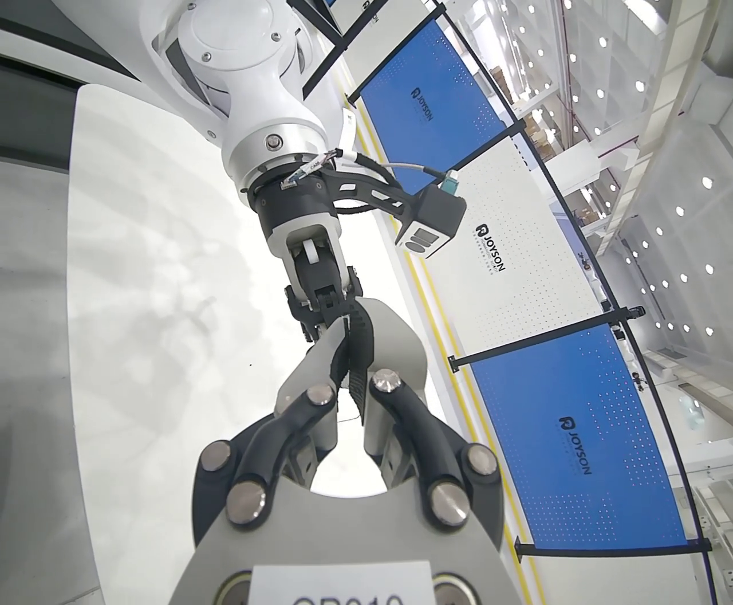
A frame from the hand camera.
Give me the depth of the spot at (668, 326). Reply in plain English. About 4.77 metres.
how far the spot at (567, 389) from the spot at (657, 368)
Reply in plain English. Straight line: 4.88 metres.
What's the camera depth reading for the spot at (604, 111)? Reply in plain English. Somewhere near 4.26 metres.
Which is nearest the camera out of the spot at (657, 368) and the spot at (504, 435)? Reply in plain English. The spot at (504, 435) is in front.
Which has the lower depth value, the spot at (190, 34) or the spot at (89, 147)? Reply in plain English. The spot at (190, 34), I think.
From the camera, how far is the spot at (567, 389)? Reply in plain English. Approximately 1.44 metres.
